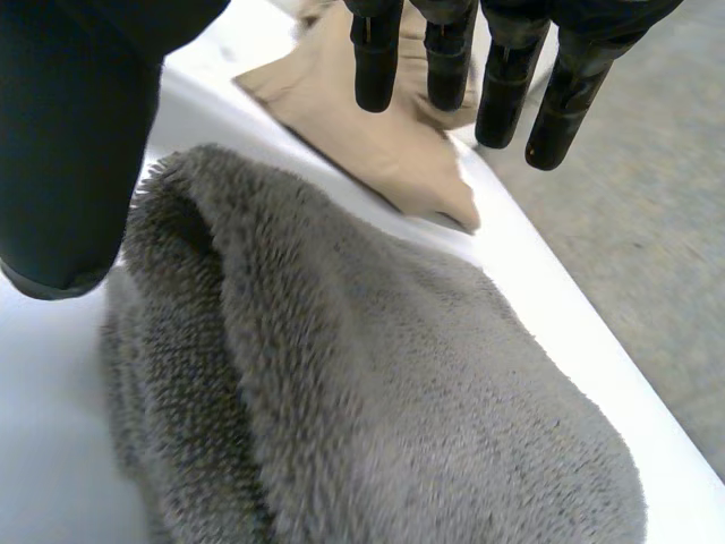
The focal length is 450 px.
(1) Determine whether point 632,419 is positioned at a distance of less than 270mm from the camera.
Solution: No
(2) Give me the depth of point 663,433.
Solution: About 475mm
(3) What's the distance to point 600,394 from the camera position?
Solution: About 417mm
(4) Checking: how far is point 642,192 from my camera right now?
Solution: About 644mm
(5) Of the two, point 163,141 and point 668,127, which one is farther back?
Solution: Point 668,127
